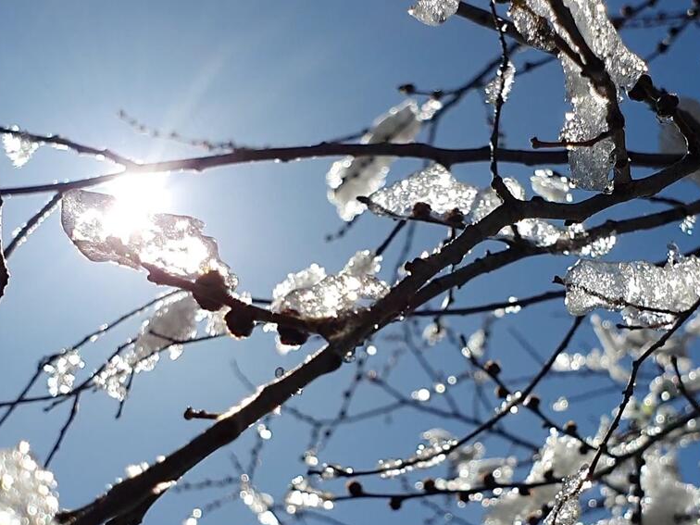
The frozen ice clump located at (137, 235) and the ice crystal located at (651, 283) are 0.189m apart.
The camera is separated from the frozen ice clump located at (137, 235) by 0.336m.
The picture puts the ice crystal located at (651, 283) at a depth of 0.396m.
